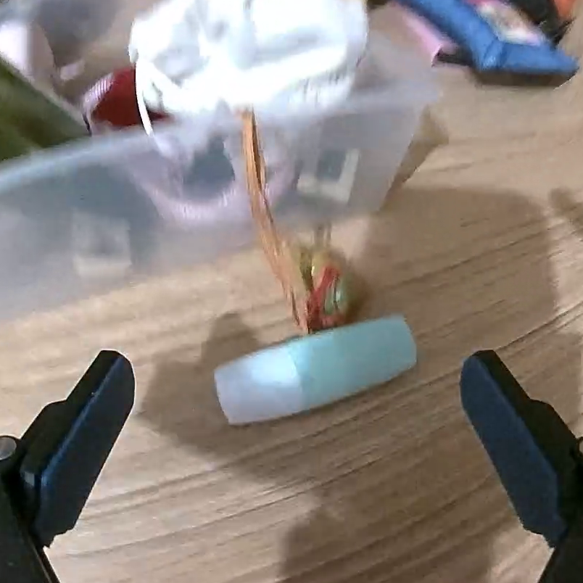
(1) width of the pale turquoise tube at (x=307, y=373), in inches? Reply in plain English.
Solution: The real width of the pale turquoise tube at (x=307, y=373) is roughly 1 in.
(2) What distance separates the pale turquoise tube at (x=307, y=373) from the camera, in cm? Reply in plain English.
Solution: Along the camera's viewing axis, the pale turquoise tube at (x=307, y=373) is 14 cm out.
